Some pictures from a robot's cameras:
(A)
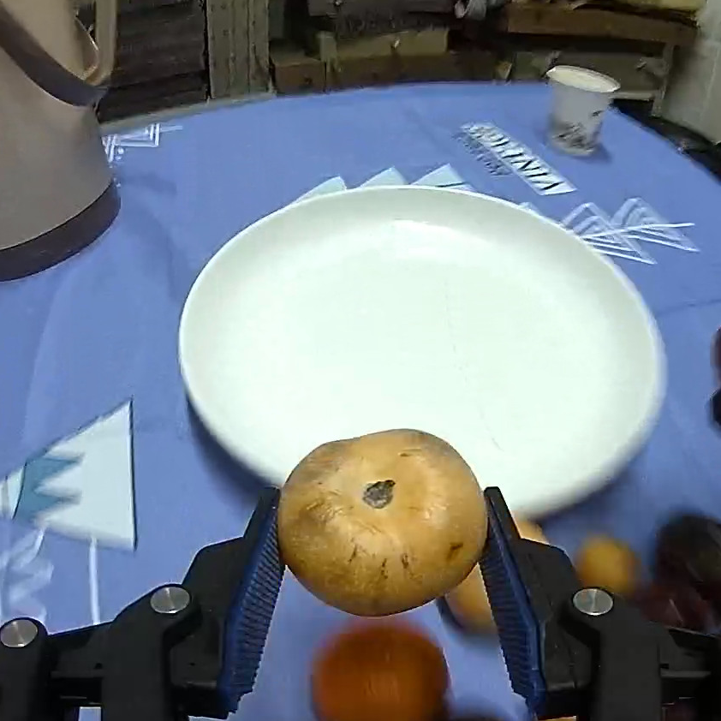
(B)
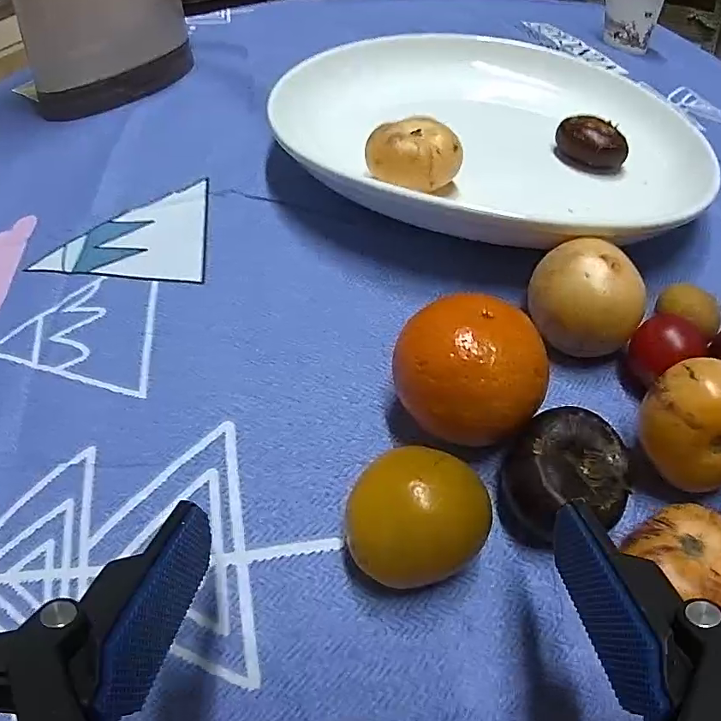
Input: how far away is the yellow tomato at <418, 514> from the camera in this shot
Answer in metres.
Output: Roughly 0.123 meters
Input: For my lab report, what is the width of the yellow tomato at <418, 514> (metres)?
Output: Roughly 0.039 meters
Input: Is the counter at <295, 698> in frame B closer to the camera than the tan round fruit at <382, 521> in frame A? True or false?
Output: False
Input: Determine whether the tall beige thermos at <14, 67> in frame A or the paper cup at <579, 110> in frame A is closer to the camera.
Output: The tall beige thermos
